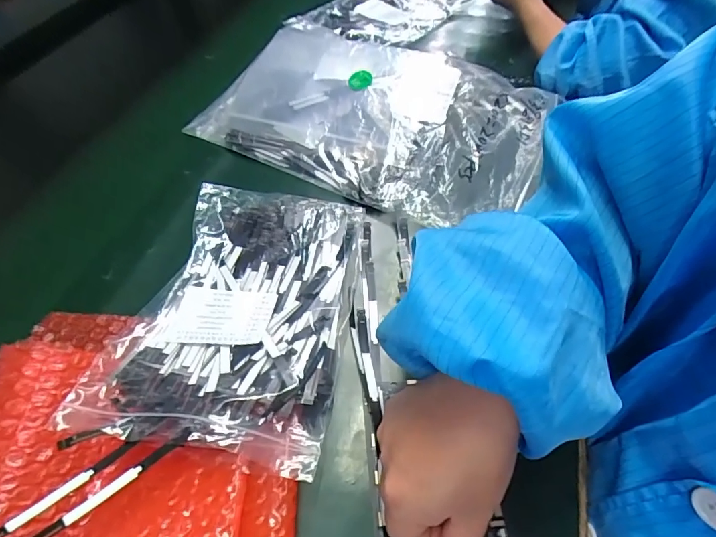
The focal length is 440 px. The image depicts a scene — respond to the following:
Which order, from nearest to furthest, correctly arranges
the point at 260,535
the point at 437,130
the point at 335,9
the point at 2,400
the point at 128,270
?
1. the point at 260,535
2. the point at 2,400
3. the point at 128,270
4. the point at 437,130
5. the point at 335,9

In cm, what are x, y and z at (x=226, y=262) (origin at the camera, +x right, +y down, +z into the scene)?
(-10.8, -0.5, 36.2)

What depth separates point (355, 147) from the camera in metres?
0.432

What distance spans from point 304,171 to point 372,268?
13.9 centimetres

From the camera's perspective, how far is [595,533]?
25.1 centimetres

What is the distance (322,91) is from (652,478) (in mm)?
414

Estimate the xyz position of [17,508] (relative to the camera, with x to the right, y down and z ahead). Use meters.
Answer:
(-0.176, 0.124, 0.228)

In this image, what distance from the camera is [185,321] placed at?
0.320m

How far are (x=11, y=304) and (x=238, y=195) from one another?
191 millimetres

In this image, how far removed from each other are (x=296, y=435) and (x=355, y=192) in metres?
0.231

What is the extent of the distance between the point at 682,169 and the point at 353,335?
0.219m

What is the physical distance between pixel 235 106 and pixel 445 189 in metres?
0.240

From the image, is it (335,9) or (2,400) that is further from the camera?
(335,9)

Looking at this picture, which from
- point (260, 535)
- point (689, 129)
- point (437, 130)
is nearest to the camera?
point (689, 129)

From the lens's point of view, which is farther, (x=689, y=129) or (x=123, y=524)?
(x=123, y=524)

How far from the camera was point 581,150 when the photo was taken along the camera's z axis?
23.8 centimetres

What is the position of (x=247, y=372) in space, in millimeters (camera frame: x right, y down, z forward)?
(-71, 67, 282)

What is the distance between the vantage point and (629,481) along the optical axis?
0.750 feet

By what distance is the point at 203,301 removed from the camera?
1.090 ft

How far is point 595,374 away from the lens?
201 mm

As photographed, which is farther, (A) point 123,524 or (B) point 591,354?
(A) point 123,524

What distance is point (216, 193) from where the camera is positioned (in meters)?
0.401

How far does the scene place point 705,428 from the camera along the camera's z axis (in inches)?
7.30
